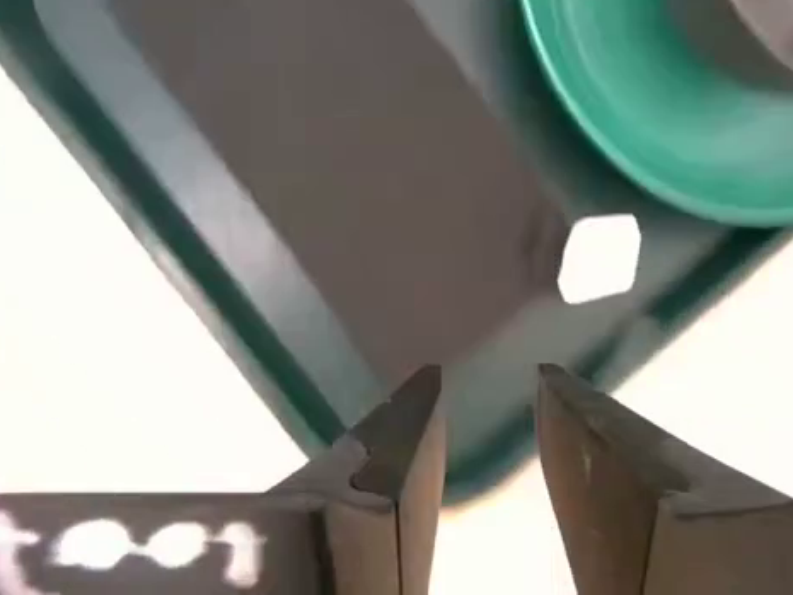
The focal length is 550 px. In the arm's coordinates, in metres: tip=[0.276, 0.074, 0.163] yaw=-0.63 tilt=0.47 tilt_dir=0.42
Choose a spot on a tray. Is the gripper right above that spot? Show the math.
Tray: pixel (50, 26)
Spot straight below the gripper: (384, 351)
Error right in the picture ≈ -0.149 m
Error up in the picture ≈ 0.145 m
Picture right, in the arm's axes = (cos(yaw), sin(yaw)) = (cos(-0.63), sin(-0.63)) = (0.808, -0.589)
Picture up, in the arm's axes = (-sin(yaw), cos(yaw)) = (0.589, 0.808)
Move = error right × picture right + error up × picture up = -0.149 × (0.808, -0.589) + 0.145 × (0.589, 0.808) = (-0.035, 0.205) m
Goal = tip + move = (0.276, 0.074) + (-0.035, 0.205) = (0.241, 0.279) m
Distance to move = √((-0.035)² + 0.205²) = 0.208 m
Lined up (within 0.02 m)? 0.208 ≥ 0.02, so no
